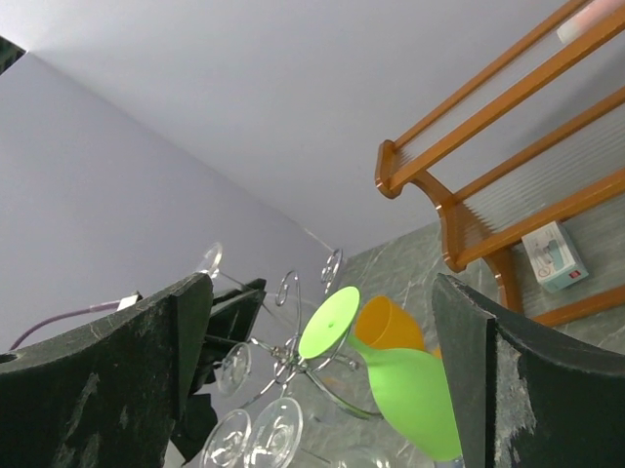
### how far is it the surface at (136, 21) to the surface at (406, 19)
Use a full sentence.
The distance of the surface at (136, 21) from the surface at (406, 19) is about 48.7 cm.

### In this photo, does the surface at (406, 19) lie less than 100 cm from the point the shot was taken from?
Yes

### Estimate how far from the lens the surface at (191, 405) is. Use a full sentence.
The surface at (191, 405) appears at a camera distance of 56.9 cm.

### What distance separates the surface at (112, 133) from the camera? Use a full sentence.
The distance between the lens and the surface at (112, 133) is 96.1 cm.

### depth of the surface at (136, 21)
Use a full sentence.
The camera depth at the surface at (136, 21) is 77.3 cm.

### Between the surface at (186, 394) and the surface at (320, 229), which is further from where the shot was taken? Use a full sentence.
Of the surface at (320, 229) and the surface at (186, 394), the camera is farther from the surface at (320, 229).

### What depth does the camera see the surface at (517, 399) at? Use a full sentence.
The surface at (517, 399) lies at roughly 7.7 cm from the camera.

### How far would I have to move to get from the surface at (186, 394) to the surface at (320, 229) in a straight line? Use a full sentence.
Taking depth into account, the surface at (186, 394) and the surface at (320, 229) are 101.5 cm apart.

